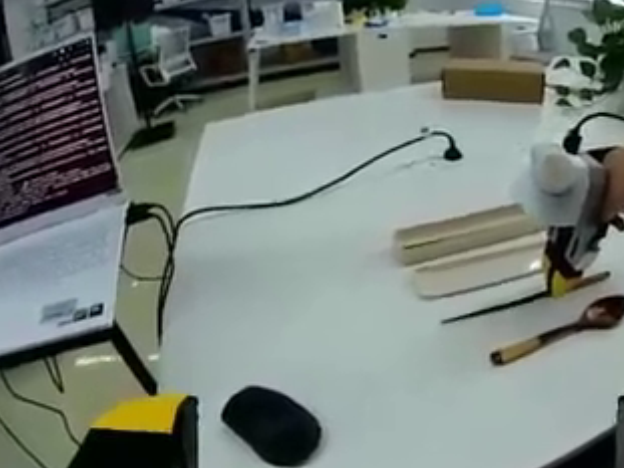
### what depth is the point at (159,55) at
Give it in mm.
It's roughly 3775 mm from the lens.

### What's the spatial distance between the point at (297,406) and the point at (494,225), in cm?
Looks like 37 cm.

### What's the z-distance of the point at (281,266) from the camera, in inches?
It's roughly 24 in from the lens.

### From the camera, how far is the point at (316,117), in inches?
Its depth is about 45 in.

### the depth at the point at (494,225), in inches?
Roughly 22 in.

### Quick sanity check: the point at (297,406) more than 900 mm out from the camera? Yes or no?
No.

